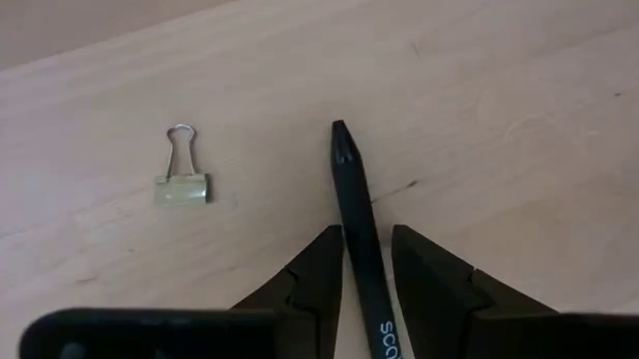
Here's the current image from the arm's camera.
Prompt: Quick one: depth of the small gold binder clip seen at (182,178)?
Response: 10.5 centimetres

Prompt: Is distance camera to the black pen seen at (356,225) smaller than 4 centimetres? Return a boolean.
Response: false

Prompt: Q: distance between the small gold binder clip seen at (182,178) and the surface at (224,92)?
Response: 3.0 centimetres

